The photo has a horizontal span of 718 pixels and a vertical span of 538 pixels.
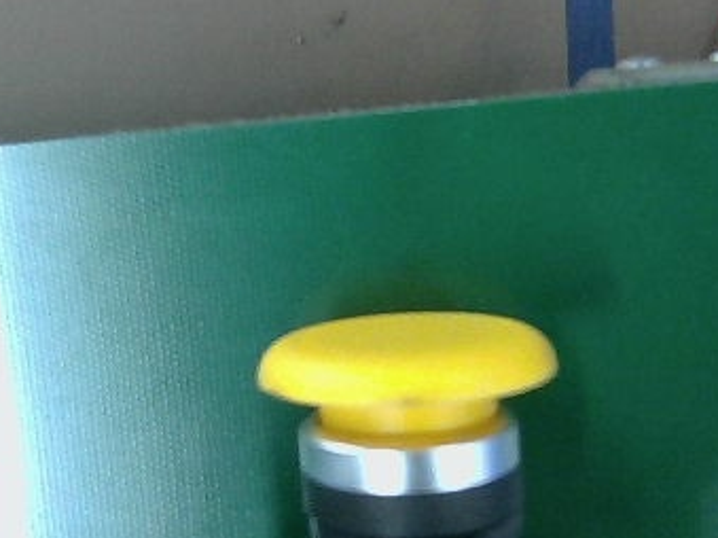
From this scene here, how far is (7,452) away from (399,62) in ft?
0.394

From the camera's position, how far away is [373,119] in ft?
0.501

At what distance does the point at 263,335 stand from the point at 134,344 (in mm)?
21

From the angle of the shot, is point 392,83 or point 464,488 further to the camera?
point 392,83

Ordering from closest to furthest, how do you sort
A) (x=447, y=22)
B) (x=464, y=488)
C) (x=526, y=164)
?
1. (x=464, y=488)
2. (x=526, y=164)
3. (x=447, y=22)

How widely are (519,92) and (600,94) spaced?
0.240 ft

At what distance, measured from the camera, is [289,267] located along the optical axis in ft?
0.512

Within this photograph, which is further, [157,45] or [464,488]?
[157,45]

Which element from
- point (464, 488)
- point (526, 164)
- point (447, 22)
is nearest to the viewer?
point (464, 488)

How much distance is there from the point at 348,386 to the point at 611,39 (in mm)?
125

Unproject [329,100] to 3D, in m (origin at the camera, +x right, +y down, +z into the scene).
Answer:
(-0.007, -0.038, 0.225)

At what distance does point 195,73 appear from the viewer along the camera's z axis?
22.7cm

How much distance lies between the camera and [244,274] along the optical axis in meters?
0.157

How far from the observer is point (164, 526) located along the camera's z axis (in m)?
0.158

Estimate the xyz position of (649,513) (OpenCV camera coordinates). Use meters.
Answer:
(0.045, 0.038, 0.153)

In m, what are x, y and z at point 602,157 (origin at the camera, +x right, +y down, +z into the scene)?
(0.037, -0.017, 0.151)

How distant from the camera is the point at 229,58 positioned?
22.6 cm

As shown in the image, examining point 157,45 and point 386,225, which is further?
point 157,45

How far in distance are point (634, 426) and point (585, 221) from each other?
0.108 feet

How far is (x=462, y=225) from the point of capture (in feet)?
0.504

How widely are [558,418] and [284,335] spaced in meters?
0.045

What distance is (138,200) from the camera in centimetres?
15.6

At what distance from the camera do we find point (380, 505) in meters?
0.129
